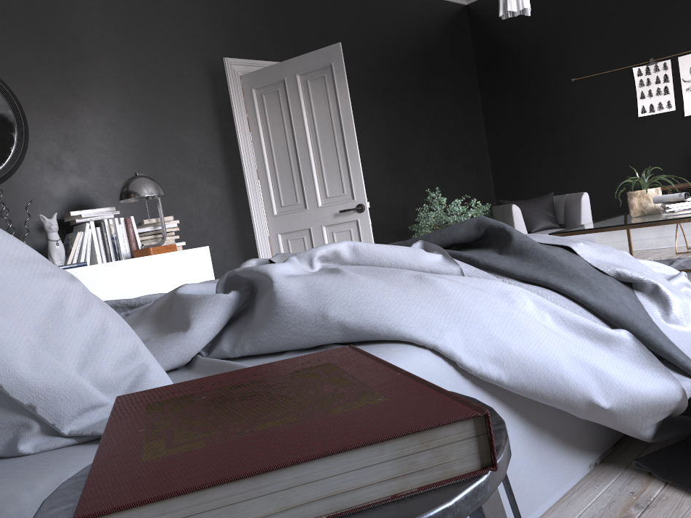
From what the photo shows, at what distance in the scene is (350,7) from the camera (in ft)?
23.3

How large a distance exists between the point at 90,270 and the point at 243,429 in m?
3.97

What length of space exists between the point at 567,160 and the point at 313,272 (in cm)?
710

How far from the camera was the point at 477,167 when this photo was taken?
339 inches

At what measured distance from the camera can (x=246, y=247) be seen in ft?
19.1

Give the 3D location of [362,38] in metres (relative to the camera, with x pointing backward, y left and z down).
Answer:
(-7.20, -0.19, -2.44)

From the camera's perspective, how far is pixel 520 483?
164 centimetres

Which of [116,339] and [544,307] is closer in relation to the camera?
[116,339]

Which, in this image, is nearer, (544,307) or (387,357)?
(387,357)

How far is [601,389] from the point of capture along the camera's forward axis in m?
1.59

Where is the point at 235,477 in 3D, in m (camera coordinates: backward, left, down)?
(-0.40, 0.07, 0.14)

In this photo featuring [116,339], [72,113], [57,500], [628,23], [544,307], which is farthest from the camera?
[628,23]

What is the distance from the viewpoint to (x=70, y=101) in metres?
4.82

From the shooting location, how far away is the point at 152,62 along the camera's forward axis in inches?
210

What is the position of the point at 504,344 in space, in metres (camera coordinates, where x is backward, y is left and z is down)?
(-1.52, -0.38, 0.20)

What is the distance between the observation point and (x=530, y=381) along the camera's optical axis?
1.54m

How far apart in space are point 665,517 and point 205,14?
5408 millimetres

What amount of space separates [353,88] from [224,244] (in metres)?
2.46

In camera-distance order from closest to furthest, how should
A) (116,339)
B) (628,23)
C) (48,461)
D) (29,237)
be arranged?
(48,461), (116,339), (29,237), (628,23)

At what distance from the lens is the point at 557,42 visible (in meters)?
7.96

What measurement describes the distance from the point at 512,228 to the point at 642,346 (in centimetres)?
52

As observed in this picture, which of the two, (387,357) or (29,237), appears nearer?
(387,357)

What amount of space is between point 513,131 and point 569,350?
24.2ft
